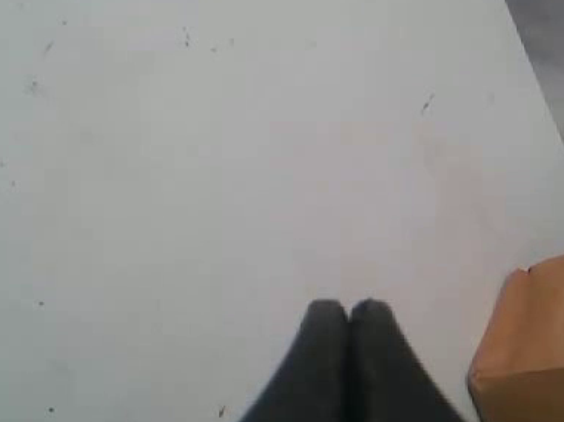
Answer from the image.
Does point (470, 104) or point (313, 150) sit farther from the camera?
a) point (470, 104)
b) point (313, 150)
a)
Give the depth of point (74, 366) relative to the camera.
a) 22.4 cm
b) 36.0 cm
a)
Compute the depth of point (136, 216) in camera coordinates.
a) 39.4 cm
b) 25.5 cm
b)
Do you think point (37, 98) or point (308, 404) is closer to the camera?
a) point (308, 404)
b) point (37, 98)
a)
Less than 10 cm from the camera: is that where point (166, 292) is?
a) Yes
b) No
b)
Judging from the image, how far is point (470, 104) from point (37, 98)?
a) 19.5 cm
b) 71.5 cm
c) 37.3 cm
c)
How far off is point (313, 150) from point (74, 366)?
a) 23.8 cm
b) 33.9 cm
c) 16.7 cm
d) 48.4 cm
c)
